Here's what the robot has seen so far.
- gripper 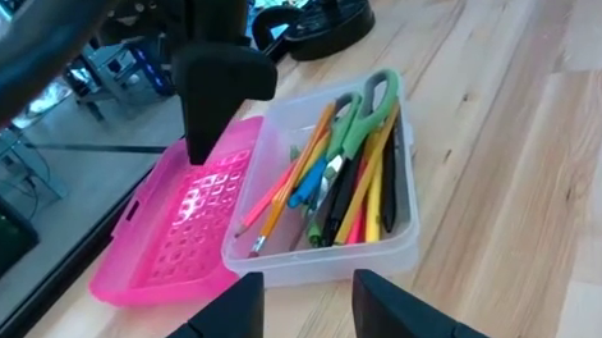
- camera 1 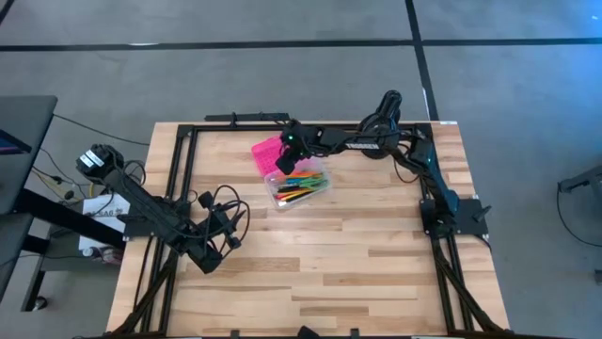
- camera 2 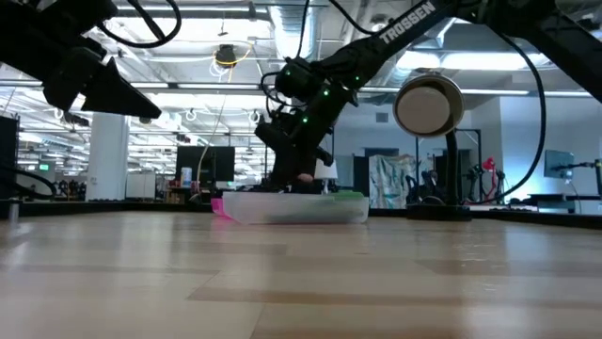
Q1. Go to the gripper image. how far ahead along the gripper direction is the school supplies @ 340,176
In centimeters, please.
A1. About 21.3 cm

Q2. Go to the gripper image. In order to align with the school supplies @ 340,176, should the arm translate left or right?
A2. Right

